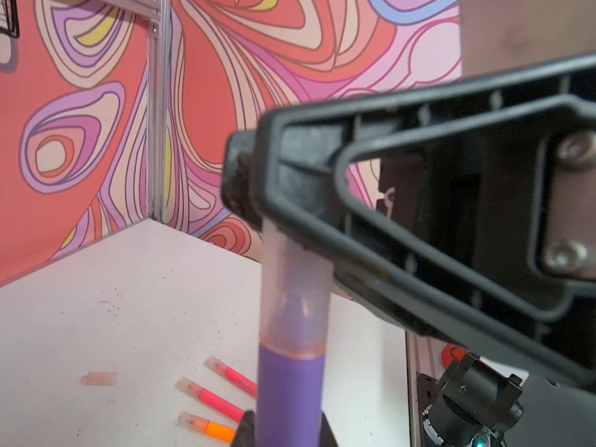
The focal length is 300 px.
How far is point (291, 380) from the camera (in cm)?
6.3
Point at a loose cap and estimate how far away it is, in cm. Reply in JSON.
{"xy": [99, 378], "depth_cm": 41.7}
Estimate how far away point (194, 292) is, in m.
0.613
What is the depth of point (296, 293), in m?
0.061
